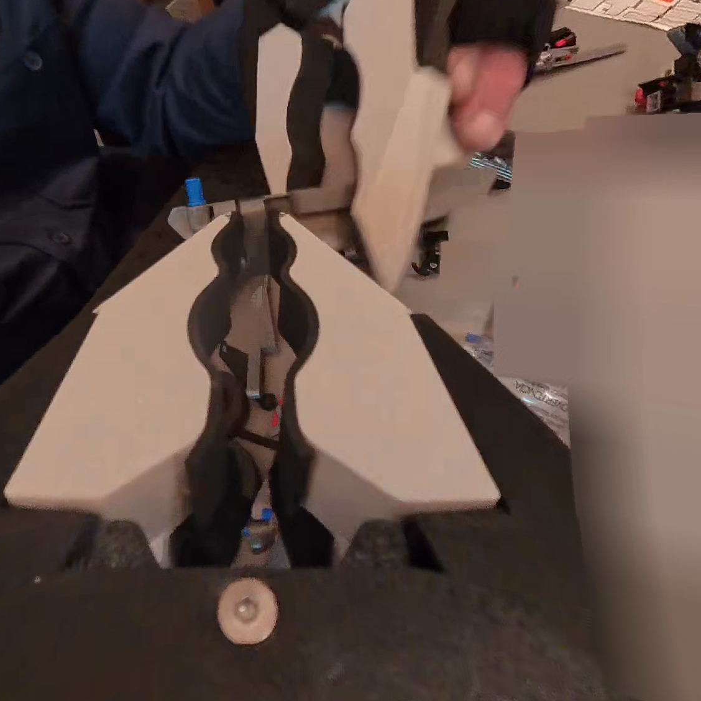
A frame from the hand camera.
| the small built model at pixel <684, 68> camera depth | 38 centimeters |
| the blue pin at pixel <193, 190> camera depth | 15 centimeters |
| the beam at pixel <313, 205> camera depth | 15 centimeters |
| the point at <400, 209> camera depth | 15 centimeters |
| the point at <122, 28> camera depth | 34 centimeters |
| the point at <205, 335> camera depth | 9 centimeters |
